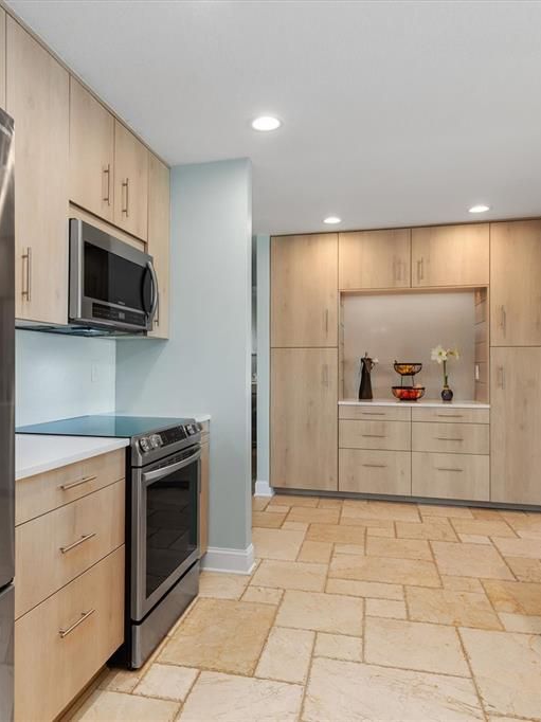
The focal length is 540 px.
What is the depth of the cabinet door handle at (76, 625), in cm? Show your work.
Endpoints: (59, 637), (94, 609)
Real size ≈ 14.8 cm
Apparent size = sqrt((94 - 59)^2 + (637 - 609)^2) = 45 px
Depth = focal length * real size / apparent size = 540 * 14.8 / 45 = 177.6 cm
